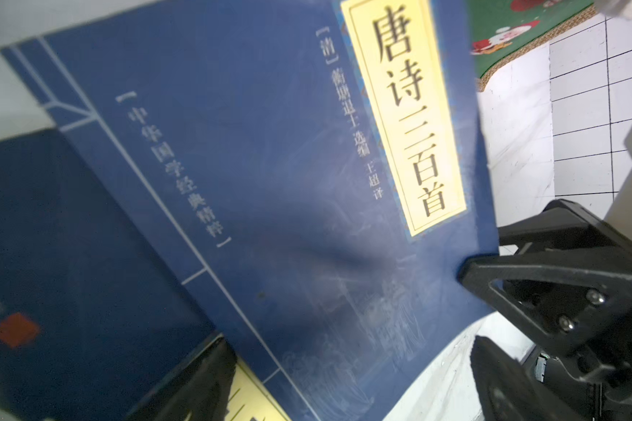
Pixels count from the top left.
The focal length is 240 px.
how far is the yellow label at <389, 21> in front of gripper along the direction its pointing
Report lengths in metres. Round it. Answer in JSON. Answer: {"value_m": 0.04}
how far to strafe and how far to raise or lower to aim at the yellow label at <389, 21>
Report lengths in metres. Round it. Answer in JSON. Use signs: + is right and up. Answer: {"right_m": 0.01, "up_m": 0.10}
